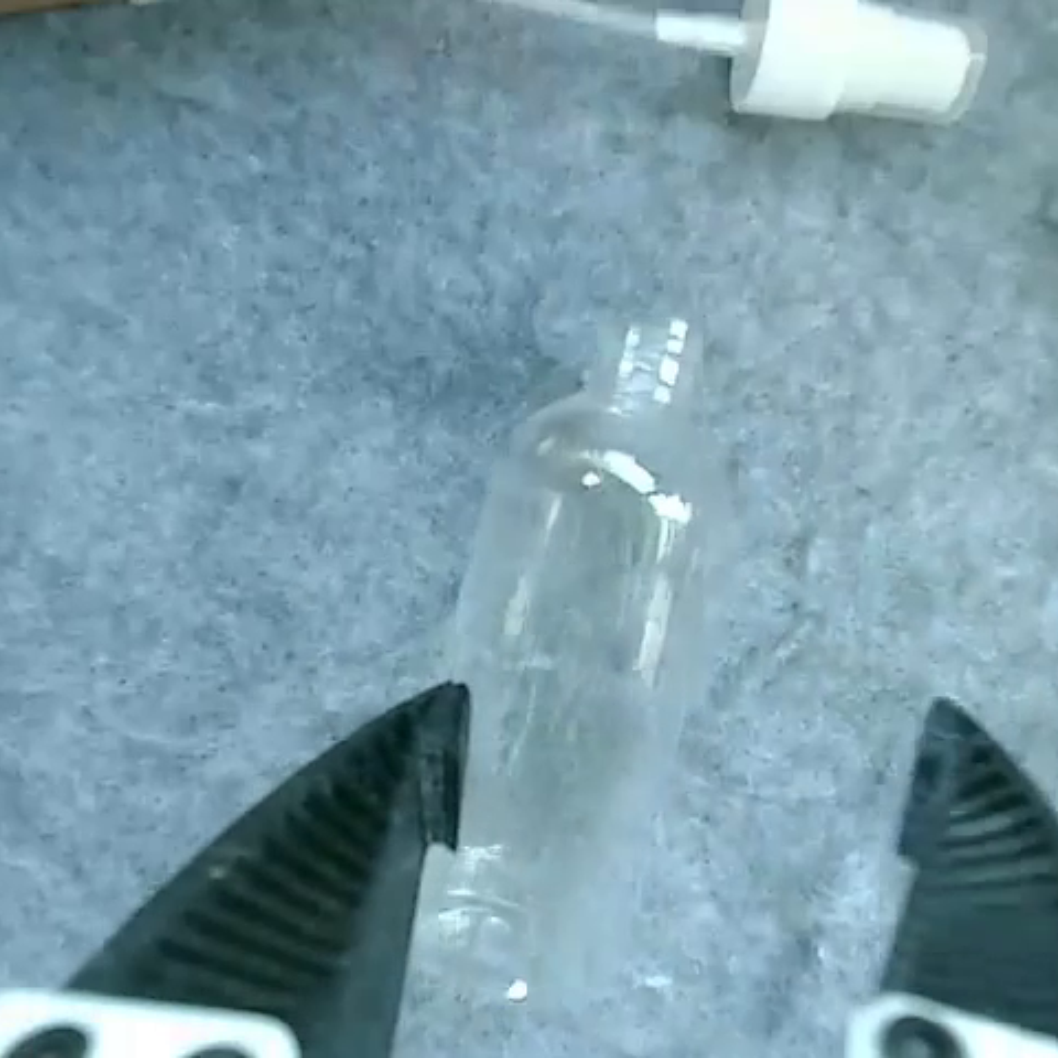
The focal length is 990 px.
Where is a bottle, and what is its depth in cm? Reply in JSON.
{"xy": [578, 640], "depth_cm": 18.7}
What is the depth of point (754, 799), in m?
0.188
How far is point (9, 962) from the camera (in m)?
0.181
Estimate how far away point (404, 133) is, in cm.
18.6
